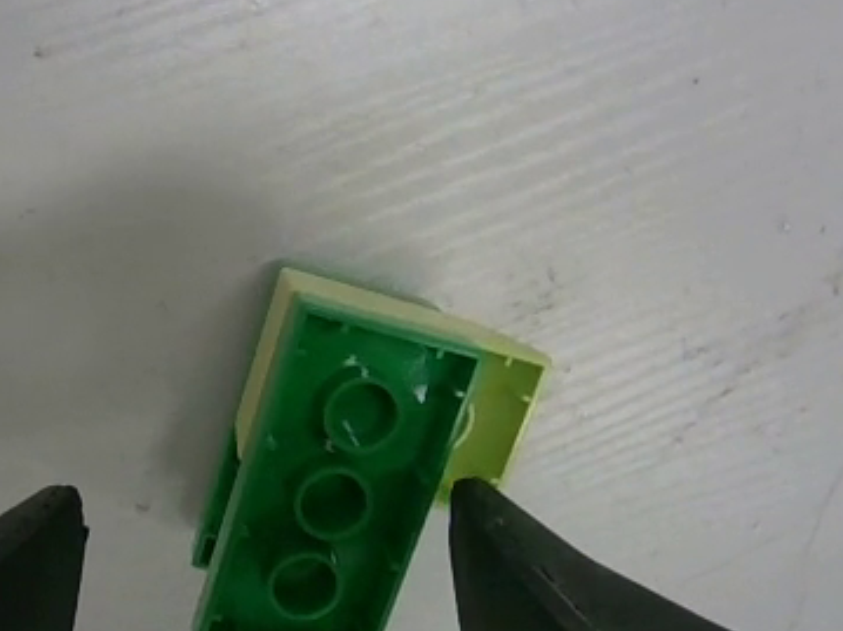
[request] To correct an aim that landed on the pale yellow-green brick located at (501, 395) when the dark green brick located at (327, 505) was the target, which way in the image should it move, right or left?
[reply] left
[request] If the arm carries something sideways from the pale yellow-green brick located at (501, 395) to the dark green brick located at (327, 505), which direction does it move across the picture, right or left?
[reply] left
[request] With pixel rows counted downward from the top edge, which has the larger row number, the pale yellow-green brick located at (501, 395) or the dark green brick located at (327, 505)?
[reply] the dark green brick
